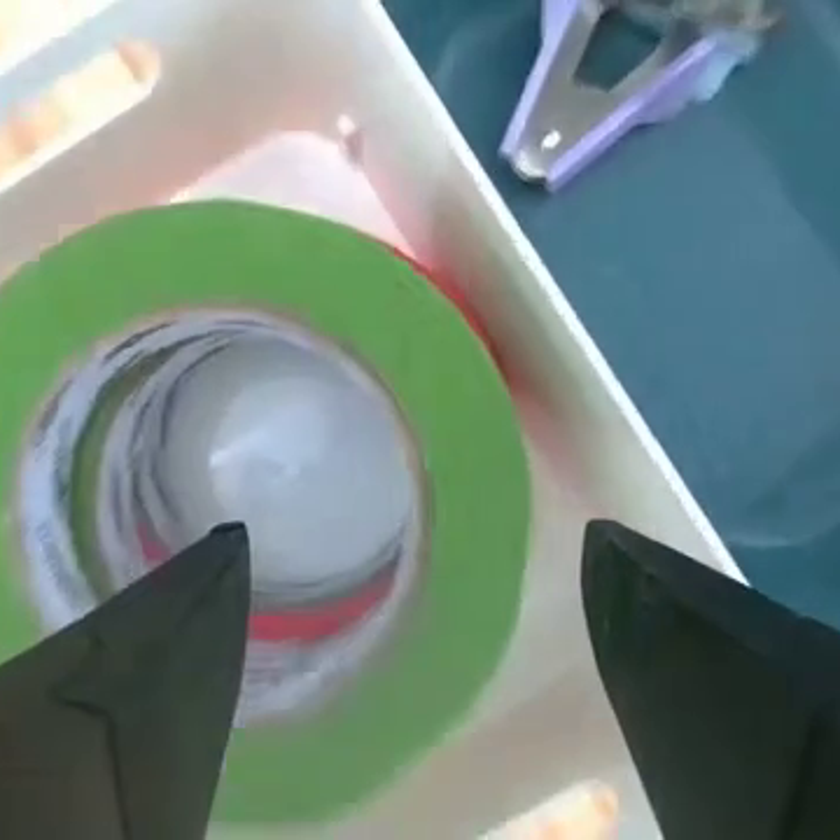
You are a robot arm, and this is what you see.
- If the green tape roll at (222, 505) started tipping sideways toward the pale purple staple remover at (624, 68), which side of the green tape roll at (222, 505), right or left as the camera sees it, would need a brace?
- right
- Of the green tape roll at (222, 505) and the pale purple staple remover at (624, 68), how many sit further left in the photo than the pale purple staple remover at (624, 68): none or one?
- one
